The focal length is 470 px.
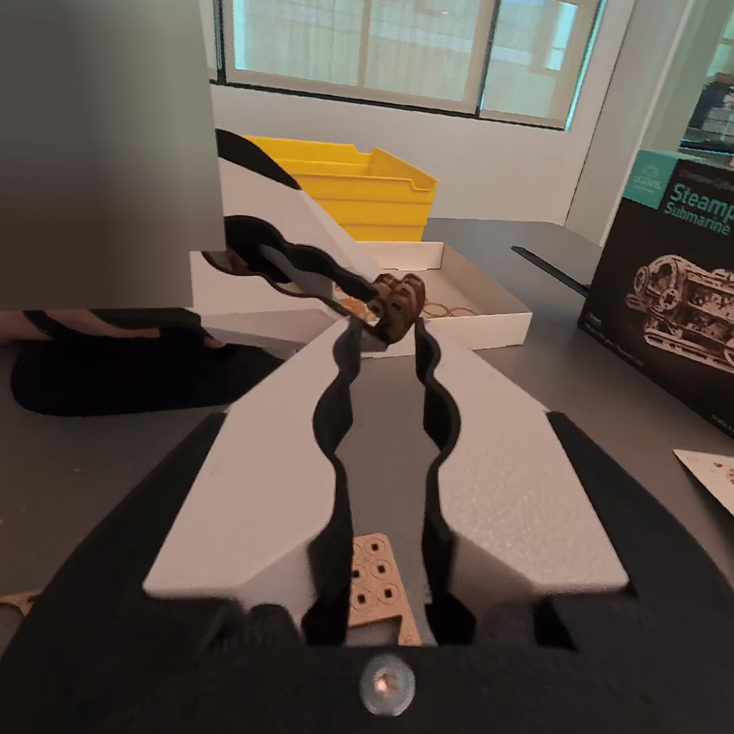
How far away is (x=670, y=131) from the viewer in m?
2.955

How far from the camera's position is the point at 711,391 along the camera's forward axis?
347mm

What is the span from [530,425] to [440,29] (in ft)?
10.719

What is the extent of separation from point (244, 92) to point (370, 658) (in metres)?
2.924

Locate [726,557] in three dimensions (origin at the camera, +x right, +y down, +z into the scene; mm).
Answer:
(199, 104, 247)

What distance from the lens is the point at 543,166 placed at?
10.566ft

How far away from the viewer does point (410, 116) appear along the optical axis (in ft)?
9.189

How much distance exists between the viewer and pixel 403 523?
24.8 cm

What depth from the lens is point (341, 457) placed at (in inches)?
11.20

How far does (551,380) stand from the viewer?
1.253 feet

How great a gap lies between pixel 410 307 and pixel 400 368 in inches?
9.04

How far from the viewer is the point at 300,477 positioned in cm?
8.1

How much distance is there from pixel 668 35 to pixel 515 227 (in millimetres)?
2951

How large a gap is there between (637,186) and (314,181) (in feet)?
0.969

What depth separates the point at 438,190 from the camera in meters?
3.077

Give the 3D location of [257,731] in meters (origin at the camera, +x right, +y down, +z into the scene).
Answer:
(-0.010, 0.036, 0.048)

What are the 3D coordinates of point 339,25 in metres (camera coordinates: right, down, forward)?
(-0.130, -1.859, 2.511)

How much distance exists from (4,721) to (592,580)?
71 mm
